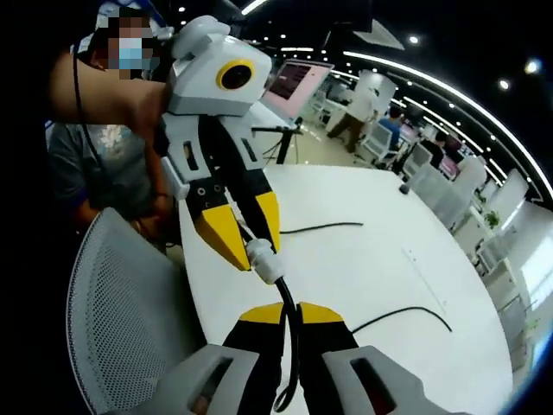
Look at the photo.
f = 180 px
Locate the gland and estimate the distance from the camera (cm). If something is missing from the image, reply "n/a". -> (263, 258), 11.9 centimetres
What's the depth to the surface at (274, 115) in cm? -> around 57.6 centimetres
